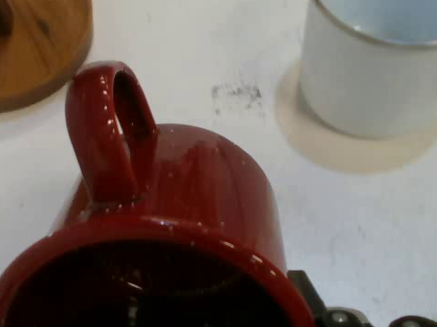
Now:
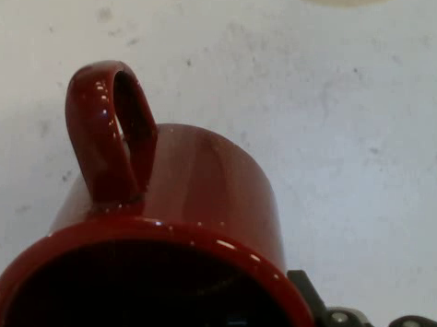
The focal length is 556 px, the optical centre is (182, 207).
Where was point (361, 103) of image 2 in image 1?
[368, 256]
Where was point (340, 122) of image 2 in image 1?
[349, 270]
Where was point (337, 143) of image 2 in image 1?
[346, 289]
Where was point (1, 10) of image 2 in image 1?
[53, 143]
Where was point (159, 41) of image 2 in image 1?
hidden
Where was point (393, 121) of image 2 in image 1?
[396, 274]
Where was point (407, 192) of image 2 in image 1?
out of view
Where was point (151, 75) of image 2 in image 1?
hidden
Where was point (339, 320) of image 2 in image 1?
on the gripper
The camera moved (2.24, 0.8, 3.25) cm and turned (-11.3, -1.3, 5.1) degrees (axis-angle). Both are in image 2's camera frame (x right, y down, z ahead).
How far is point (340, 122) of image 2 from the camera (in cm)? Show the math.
Same point in image 1: (349, 270)
Lens distortion: small
Corrected for the turn = (349, 270) rotated by (11.3, 1.3, -5.1) degrees = (363, 144)
Disparity in x = 363 - 340 = 23 px
Pixels from centre = 363 - 182 = 181 px
Depth = (focal length · move right - pixels from centre · move ahead) / disparity = (556 · 2.24 - 181 · 3.25) / 23 = (1245.44 - 588.25) / 23 = 657.19 / 23 = 28.6 cm
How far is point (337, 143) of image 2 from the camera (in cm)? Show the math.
Same point in image 1: (346, 289)
Lens distortion: small
Corrected for the turn = (346, 289) rotated by (11.3, 1.3, -5.1) degrees = (360, 164)
Disparity in x = 360 - 337 = 23 px
Pixels from centre = 360 - 182 = 178 px
Depth = (focal length · move right - pixels from centre · move ahead) / disparity = (556 · 2.24 - 178 · 3.25) / 23 = (1245.44 - 578.5) / 23 = 666.94 / 23 = 29.0 cm
